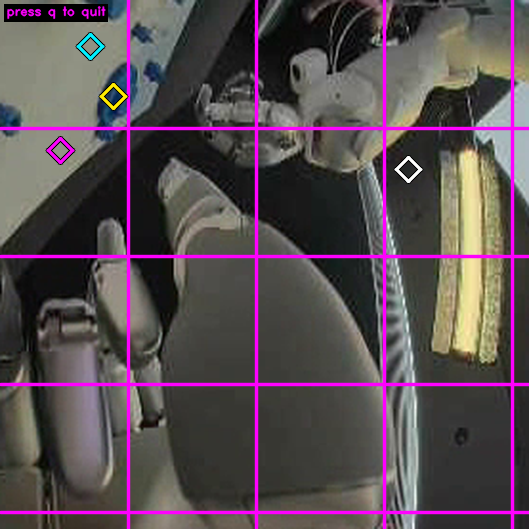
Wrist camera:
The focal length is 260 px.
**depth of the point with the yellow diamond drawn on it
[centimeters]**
21.6

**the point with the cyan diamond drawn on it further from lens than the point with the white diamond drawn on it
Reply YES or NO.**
NO

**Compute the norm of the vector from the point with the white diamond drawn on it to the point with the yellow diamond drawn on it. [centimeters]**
248.4

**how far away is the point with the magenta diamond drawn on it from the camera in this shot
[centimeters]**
18.2

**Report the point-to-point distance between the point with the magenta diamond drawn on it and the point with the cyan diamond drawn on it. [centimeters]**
9.0

